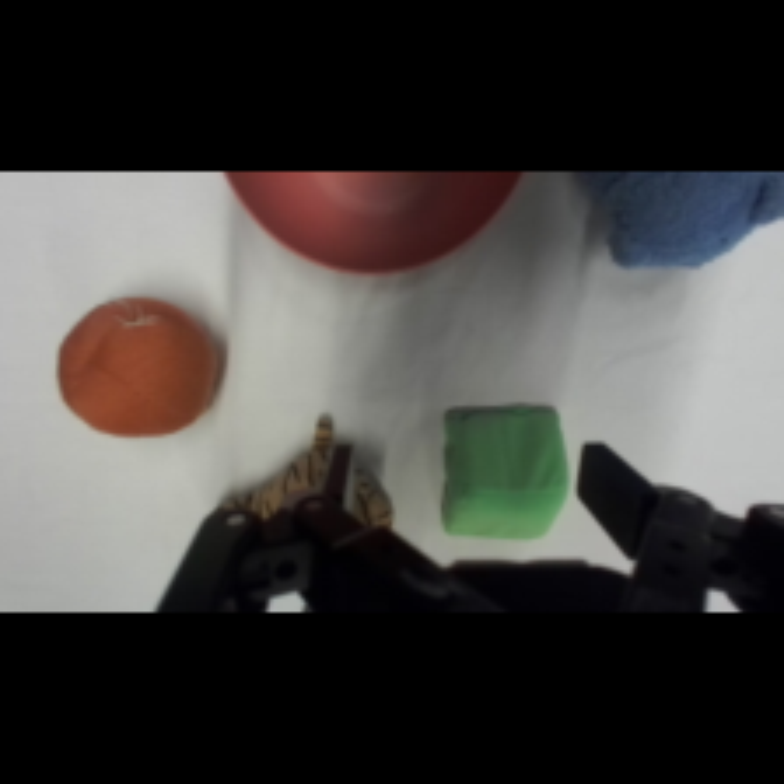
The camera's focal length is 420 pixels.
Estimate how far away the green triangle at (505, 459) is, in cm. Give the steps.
True span ≈ 9.3 cm
Edges: (505, 407), (505, 537)
Apparent span = 537 − 407 = 130 px
Depth = focal length × true span ÷ apparent span = 420 × 9.3 ÷ 130 = 30.0 cm
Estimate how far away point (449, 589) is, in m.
0.07
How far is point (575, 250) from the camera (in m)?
0.29
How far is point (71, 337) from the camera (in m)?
0.26
